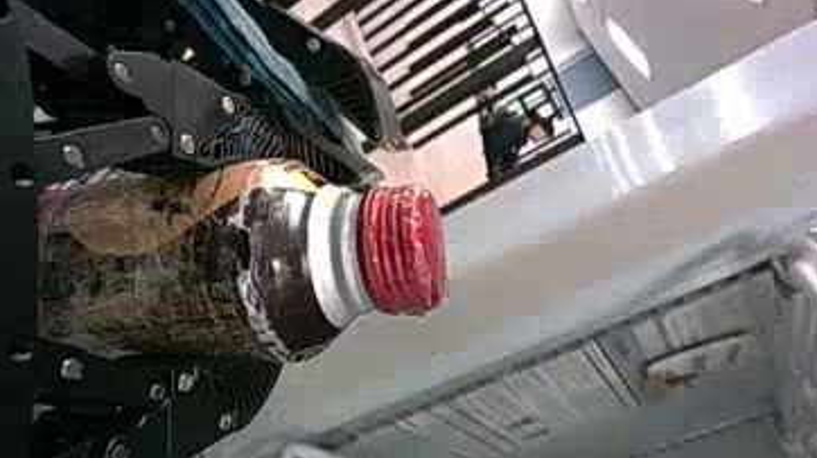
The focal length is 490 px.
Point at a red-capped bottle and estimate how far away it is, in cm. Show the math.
Pixel: (231, 262)
Edges: (242, 165), (242, 353)
Apparent span = 353 − 165 = 188 px
Actual span ≈ 5.2 cm
Depth = focal length × actual span / apparent span = 490 × 5.2 / 188 = 13.6 cm
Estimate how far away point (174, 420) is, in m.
0.12
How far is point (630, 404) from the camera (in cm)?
36.4
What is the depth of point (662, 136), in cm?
19.7
